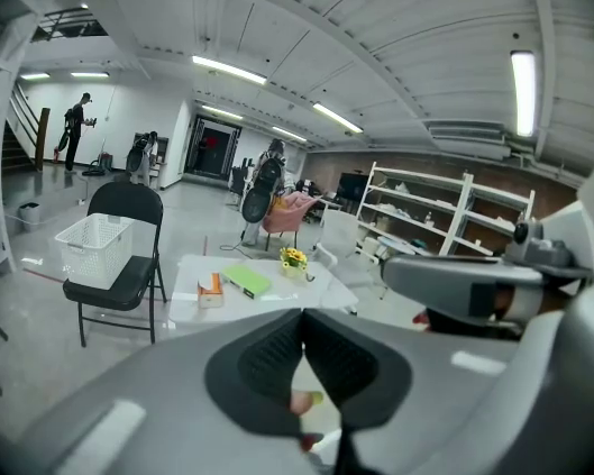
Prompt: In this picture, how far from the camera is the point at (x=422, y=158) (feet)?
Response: 9.7

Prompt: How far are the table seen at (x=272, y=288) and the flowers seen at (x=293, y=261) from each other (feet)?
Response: 0.7

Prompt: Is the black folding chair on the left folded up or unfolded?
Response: Unfolded

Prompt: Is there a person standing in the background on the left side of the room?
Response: Yes, a person in dark clothes is standing there.

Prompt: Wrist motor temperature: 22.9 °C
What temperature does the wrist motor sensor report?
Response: 22.9 °C

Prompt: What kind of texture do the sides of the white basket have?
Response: A grid of small holes

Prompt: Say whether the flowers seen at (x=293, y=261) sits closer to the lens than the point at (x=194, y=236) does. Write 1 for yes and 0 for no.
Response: 1

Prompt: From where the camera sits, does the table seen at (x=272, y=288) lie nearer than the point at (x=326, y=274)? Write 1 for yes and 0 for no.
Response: 1

